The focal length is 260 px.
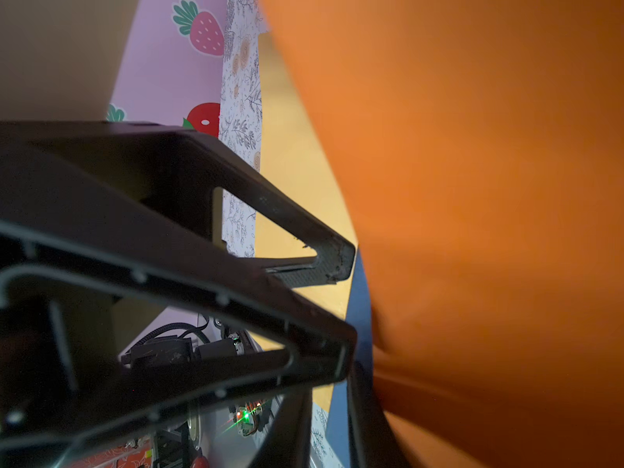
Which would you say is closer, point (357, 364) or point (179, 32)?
point (357, 364)

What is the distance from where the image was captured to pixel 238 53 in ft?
1.365

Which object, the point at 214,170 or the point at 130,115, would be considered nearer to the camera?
the point at 214,170

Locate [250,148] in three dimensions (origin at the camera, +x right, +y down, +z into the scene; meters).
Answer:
(-0.088, -0.116, 0.388)

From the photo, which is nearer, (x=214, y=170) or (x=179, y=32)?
(x=214, y=170)

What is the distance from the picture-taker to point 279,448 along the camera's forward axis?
0.202 ft

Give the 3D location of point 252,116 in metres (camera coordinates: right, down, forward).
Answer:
(-0.082, -0.157, 0.377)

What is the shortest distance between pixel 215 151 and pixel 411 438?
0.113 meters

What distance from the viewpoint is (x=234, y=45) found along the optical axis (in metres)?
0.427

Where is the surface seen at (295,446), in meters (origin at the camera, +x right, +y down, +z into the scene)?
(-0.004, 0.047, 0.064)

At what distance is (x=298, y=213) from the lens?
94mm

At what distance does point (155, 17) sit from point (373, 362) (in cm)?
61.3

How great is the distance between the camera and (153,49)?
1.580 feet

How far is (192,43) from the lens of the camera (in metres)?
0.503

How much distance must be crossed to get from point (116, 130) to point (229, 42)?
47.0cm

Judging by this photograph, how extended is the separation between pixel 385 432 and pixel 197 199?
0.309ft

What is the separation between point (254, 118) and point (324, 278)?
1.063ft

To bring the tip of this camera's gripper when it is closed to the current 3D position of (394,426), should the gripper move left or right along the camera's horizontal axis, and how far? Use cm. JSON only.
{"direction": "right", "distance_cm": 2.0}

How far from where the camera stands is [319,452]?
0.264 meters

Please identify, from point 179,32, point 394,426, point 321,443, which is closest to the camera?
point 394,426

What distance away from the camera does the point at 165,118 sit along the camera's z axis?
1.731ft

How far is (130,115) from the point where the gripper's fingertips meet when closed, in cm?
58.3

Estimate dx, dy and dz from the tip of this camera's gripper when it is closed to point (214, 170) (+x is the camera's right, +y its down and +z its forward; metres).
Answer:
(-0.042, -0.070, 0.000)

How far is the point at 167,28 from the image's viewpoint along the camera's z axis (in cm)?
47.9

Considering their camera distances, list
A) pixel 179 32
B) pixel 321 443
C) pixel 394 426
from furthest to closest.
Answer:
1. pixel 179 32
2. pixel 321 443
3. pixel 394 426

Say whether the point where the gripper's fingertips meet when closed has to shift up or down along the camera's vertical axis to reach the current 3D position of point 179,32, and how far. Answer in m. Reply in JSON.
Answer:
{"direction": "up", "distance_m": 0.391}

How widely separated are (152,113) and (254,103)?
0.269 metres
